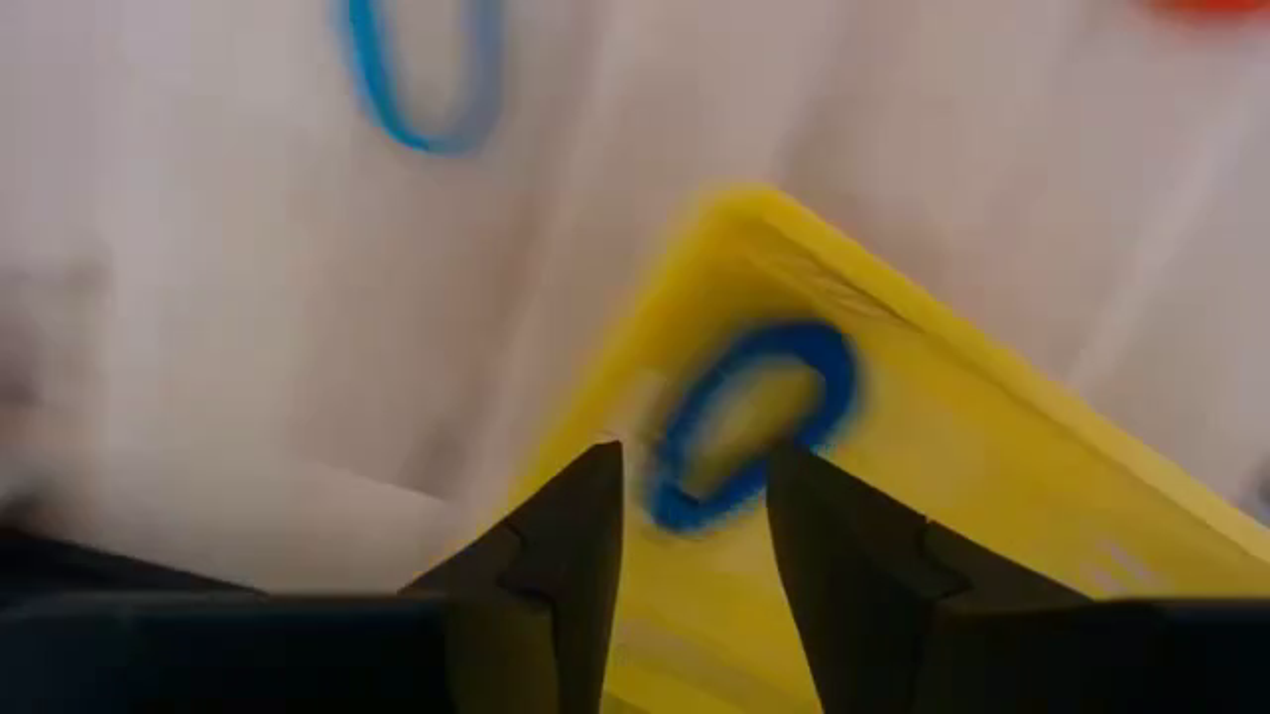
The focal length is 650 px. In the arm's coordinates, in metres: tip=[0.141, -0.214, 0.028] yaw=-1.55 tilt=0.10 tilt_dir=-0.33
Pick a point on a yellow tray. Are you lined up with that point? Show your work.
Yellow tray: at (967, 437)
Where the gripper would land: (677, 397)
Offset right in the image ≈ 0.072 m
Offset up in the image ≈ -0.011 m
Image right, in the arm's axes = (cos(yaw), sin(yaw)) = (cos(-1.55), sin(-1.55)) = (0.021, -1.000)
Image up, in the arm's axes = (-sin(yaw), cos(yaw)) = (1.000, 0.021)
Move = offset right · image right + offset up · image up = 0.072 · (0.021, -1.000) + (-0.011) · (1.000, 0.021) = (-0.009, -0.072) m
Target = tip + move = (0.141, -0.214) + (-0.009, -0.072) = (0.132, -0.286) m
Length of the move = √((-0.009)² + (-0.072)²) = 0.073 m
Lined up (within 0.02 m)? 0.073 ≥ 0.02, so no
